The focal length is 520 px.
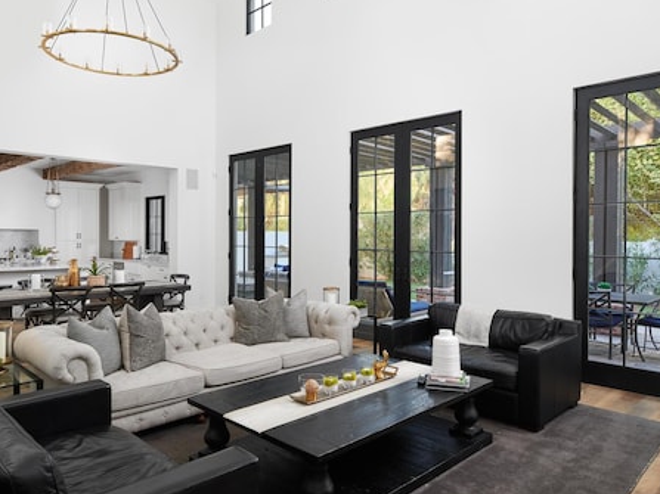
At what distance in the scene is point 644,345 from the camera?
465 centimetres

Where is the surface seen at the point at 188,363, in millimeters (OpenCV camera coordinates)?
(-1095, 897, 3994)

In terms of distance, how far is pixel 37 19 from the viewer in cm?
674

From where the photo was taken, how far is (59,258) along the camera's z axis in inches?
438

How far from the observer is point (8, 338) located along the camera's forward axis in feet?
10.8

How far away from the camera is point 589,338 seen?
4948mm

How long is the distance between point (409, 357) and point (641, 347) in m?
2.00

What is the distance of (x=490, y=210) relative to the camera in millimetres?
5476

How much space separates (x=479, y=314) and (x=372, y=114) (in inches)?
116

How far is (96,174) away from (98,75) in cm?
459

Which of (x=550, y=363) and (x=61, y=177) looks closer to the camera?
(x=550, y=363)

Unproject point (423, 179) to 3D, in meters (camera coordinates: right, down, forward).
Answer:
(1.07, -0.79, 6.12)

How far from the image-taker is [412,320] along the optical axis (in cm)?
493

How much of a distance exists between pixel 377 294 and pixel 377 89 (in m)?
2.53

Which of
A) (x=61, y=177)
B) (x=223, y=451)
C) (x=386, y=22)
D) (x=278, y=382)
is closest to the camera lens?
(x=223, y=451)

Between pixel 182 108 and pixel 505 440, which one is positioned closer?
pixel 505 440

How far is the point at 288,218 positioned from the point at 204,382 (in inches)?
163

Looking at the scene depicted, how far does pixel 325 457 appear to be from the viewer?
2.34 m

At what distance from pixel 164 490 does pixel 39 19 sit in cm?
722

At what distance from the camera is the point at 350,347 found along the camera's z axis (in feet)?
16.9

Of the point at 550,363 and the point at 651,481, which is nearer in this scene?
the point at 651,481

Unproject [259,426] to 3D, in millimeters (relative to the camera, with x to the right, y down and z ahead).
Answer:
(-365, 920, 2677)

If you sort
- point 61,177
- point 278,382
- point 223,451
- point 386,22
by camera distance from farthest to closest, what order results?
point 61,177, point 386,22, point 278,382, point 223,451
